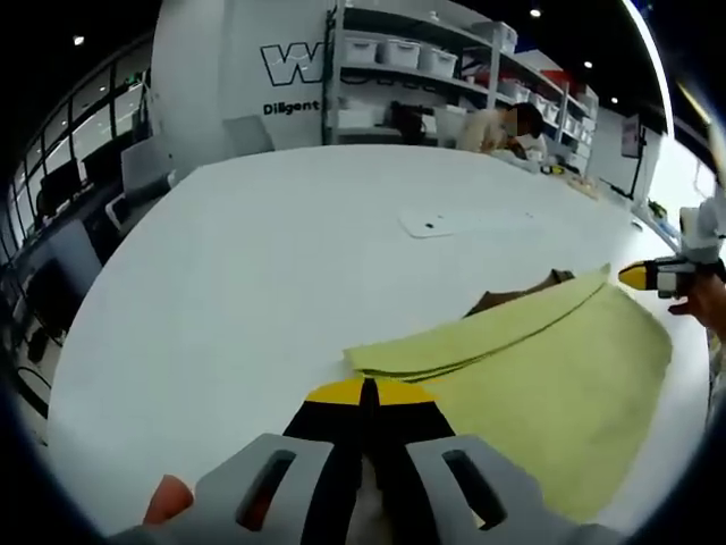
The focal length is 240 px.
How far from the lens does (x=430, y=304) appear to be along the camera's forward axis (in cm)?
18.4

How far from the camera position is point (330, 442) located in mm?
61

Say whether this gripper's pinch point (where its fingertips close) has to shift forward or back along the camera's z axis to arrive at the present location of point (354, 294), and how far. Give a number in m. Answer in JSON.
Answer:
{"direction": "forward", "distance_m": 0.066}

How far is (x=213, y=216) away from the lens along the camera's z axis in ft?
0.983

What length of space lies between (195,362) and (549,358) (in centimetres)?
25.3

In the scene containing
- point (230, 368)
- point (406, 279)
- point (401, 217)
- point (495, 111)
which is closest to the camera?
point (230, 368)

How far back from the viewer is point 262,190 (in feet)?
1.232

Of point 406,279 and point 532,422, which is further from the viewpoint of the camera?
point 406,279

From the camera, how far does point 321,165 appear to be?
505 millimetres

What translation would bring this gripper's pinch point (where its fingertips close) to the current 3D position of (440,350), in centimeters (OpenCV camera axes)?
(4.7, -0.3, 1.3)

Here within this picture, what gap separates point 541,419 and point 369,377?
4.42 inches

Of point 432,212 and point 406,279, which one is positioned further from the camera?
point 432,212

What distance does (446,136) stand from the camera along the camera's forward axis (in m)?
1.363

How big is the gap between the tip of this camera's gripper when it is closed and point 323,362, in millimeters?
32

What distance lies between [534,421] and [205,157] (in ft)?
7.651

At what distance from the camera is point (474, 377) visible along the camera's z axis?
12.7 centimetres

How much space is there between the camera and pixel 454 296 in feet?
0.629

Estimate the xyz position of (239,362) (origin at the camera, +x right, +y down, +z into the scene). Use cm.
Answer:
(-8.5, 6.0, 13.5)

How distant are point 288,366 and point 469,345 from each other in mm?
115

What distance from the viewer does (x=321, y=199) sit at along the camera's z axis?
340mm

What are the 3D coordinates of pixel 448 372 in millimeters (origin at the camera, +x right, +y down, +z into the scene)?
(48, 60, 130)

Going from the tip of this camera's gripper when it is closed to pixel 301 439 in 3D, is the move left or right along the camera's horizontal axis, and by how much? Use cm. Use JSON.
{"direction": "left", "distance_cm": 1.8}

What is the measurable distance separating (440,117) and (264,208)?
1.481 meters

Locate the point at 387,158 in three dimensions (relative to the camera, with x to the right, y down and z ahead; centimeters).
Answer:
(4.9, -29.8, 58.2)

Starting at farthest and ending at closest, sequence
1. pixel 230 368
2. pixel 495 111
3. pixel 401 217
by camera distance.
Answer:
pixel 495 111
pixel 401 217
pixel 230 368

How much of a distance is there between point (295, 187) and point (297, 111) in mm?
2077
